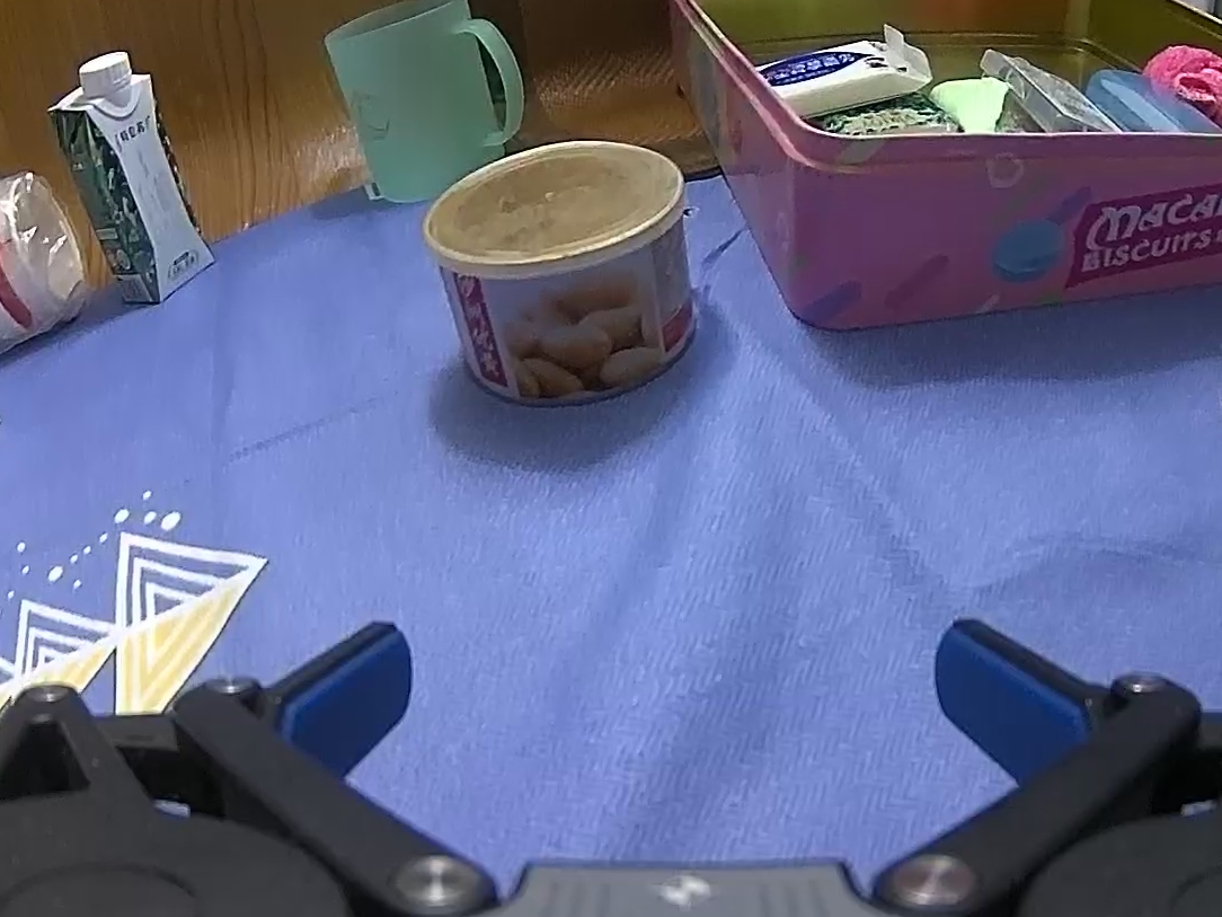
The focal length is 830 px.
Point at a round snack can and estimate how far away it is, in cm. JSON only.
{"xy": [569, 266], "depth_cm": 22.4}
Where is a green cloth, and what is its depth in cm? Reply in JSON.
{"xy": [970, 99], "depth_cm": 34.6}
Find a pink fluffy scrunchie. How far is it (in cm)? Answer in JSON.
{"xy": [1200, 81], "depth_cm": 33.9}
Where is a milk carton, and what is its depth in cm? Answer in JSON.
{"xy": [127, 185], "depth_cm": 32.6}
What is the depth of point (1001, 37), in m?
0.492
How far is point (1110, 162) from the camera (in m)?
0.235
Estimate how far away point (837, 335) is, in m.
0.270
